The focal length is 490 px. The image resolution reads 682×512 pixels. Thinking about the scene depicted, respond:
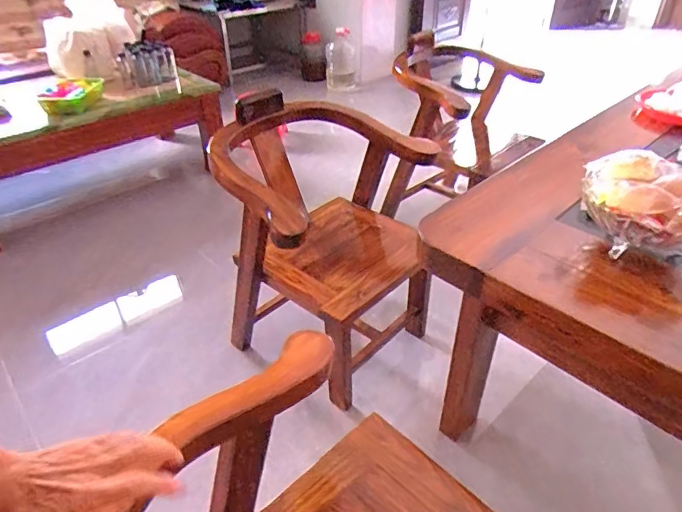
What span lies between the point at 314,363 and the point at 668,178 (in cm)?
69.4

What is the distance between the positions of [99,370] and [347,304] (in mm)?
958

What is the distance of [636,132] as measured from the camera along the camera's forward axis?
4.655 ft

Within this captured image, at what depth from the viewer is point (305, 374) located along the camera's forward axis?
0.739 meters

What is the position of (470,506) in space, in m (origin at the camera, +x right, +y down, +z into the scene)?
(0.225, 0.434, 0.842)

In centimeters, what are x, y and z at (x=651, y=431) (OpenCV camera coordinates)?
(81.6, 46.0, 127.7)

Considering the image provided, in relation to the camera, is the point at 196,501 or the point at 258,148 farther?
the point at 258,148

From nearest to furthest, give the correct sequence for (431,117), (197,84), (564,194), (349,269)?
(564,194), (349,269), (431,117), (197,84)

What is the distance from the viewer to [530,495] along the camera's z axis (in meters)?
1.259

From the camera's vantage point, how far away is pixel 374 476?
2.875 ft

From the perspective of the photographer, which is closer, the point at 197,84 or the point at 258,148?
the point at 258,148

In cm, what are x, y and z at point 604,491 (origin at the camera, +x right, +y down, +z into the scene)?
(68.2, 60.9, 125.6)

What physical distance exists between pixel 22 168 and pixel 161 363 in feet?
4.247

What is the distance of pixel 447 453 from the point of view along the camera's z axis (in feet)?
4.471

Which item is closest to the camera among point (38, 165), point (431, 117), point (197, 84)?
point (431, 117)

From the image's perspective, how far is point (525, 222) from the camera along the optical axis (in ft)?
3.143

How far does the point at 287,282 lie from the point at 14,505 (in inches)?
37.30

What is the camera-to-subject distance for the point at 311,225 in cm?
158.8

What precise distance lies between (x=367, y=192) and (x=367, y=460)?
0.981 meters

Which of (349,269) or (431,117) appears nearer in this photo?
(349,269)

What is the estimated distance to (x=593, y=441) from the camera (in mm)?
1312

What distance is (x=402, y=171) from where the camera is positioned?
204.2 cm

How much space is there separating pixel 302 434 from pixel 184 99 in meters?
1.843
